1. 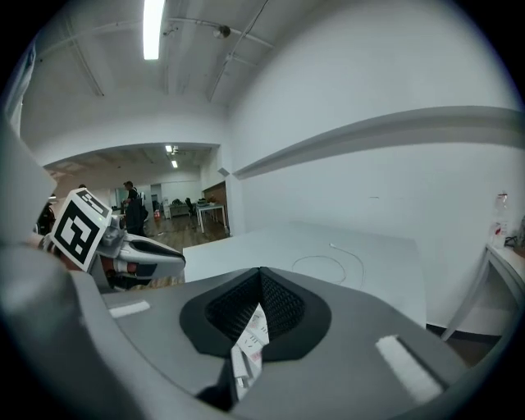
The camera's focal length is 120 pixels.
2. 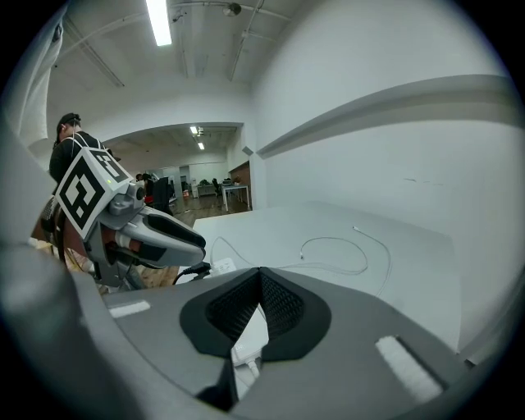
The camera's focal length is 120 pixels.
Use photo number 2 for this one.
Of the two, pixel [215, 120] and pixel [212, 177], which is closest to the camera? pixel [215, 120]
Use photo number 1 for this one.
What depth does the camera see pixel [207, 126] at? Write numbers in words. two hundred thirty-four centimetres
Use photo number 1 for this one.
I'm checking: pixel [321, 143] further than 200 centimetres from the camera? no
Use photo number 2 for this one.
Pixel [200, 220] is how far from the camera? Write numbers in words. seventy-two centimetres
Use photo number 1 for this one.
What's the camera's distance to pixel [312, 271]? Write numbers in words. forty-three centimetres
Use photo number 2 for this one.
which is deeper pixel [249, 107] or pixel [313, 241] pixel [249, 107]
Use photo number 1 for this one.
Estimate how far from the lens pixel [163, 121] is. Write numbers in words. one hundred eighty centimetres
